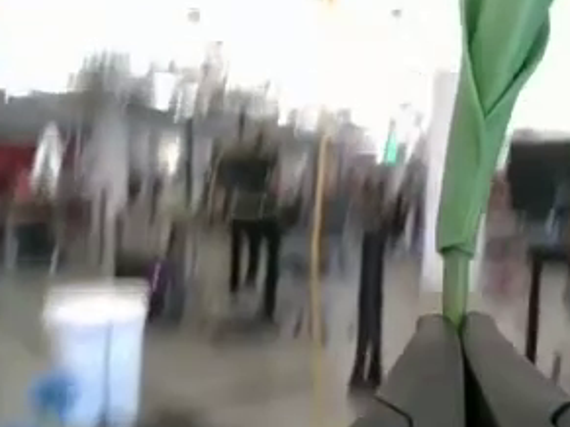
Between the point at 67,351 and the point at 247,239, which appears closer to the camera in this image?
the point at 67,351

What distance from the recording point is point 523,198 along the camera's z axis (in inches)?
120.90

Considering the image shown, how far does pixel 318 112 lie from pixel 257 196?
73.5 cm

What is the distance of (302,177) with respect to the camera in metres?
4.54

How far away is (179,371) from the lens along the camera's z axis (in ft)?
12.66

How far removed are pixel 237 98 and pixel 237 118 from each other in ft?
0.44

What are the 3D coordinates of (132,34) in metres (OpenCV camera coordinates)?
(-0.986, -1.191, 4.502)

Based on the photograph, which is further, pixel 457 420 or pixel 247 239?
pixel 247 239

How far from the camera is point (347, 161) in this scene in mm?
4439

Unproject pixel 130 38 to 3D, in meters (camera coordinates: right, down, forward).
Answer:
(-0.999, -1.165, 4.506)

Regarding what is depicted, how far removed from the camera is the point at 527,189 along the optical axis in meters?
3.04

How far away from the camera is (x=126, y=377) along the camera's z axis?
3.00 meters

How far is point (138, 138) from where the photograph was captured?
181.01 inches

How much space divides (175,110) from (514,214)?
250.1 cm

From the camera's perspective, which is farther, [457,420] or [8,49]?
[8,49]

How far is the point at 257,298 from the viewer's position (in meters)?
4.67

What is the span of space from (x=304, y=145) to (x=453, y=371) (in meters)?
4.46

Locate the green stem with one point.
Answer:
(490, 59)
